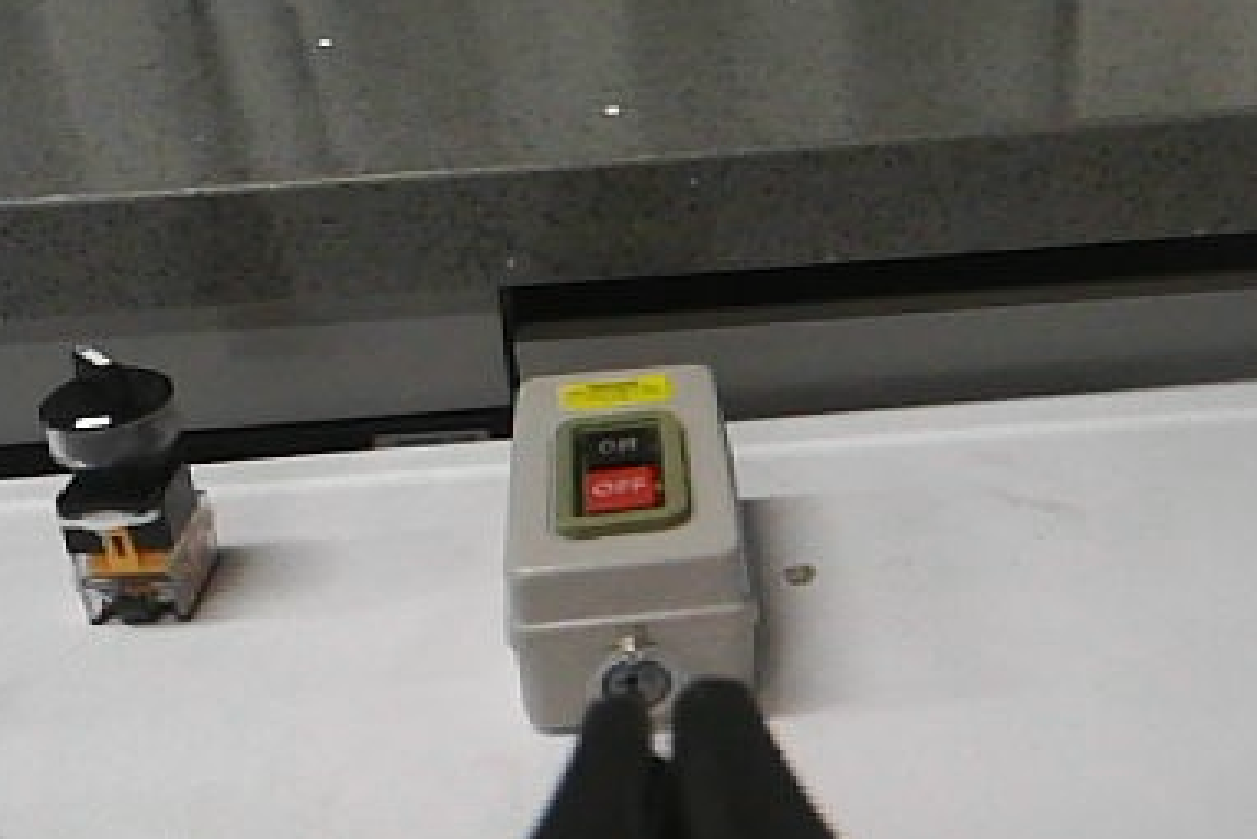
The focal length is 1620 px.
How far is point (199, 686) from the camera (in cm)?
42.6
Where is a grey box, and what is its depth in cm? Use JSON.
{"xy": [630, 537], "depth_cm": 38.3}
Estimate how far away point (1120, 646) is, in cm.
41.1
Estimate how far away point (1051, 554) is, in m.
0.450
